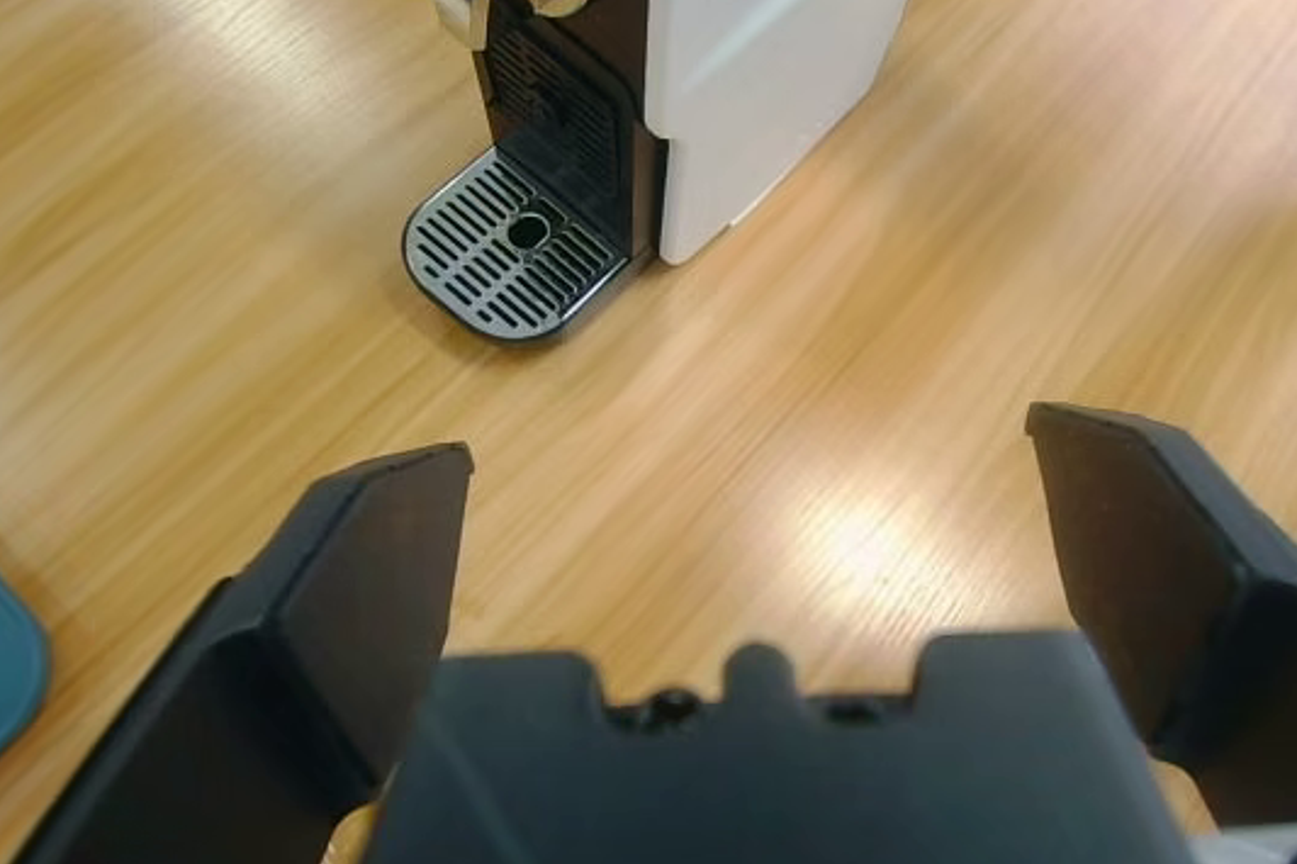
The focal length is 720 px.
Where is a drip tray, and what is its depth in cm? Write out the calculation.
Position in the image: (500, 254)
Edge pixels: (431, 196), (575, 316)
Span in the image = sqrt((575 - 431)**2 + (316 - 196)**2) = 187 px
Actual span ~ 8.4 cm
Distance from the camera = focal length * actual span / span in the image = 720 * 8.4 / 187 = 32.3 cm
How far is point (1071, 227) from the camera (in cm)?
41.4
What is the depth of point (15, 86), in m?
0.327
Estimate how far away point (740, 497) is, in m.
0.340
